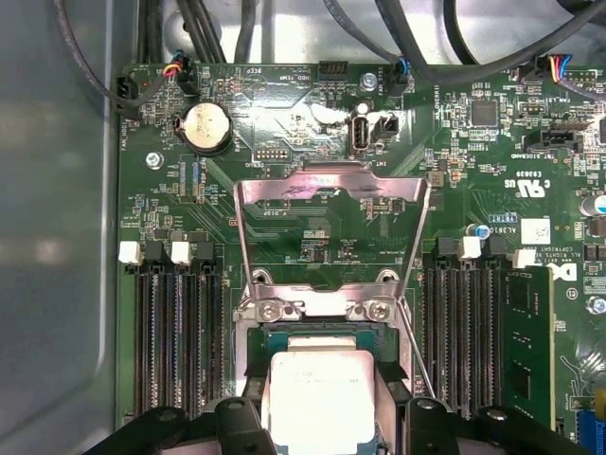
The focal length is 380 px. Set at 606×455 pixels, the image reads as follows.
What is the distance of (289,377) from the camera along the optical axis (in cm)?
14.3

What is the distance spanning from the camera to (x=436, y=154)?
0.167m

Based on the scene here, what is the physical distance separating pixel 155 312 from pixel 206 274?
2.8 cm

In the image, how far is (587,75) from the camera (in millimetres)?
169

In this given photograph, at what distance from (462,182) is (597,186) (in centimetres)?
6.2

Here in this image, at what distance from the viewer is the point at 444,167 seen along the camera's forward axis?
16.7 cm

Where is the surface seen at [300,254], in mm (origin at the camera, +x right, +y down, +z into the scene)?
(-1, 10, 166)

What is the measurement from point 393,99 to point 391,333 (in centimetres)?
10.4

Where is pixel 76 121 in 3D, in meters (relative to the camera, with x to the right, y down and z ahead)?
(-0.085, -0.041, 0.139)

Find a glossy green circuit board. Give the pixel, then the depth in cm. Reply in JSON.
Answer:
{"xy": [312, 105], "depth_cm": 16.8}

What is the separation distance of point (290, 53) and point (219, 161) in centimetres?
6.6

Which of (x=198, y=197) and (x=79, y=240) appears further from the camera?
(x=198, y=197)

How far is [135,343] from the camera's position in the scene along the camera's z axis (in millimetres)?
162

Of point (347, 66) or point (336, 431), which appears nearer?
point (336, 431)

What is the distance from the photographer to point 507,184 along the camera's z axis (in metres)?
0.167

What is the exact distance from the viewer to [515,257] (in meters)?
0.149

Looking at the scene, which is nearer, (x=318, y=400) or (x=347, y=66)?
(x=318, y=400)

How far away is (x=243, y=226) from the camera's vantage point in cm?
16.3

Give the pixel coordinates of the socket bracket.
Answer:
(327, 185)
